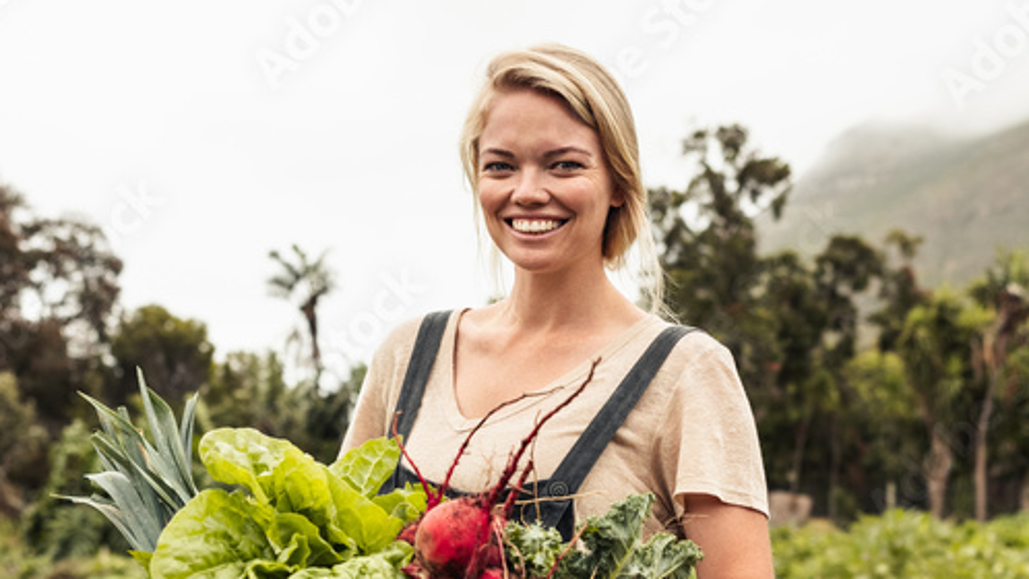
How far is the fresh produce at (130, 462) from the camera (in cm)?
193.1
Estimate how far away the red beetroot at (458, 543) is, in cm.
151.4
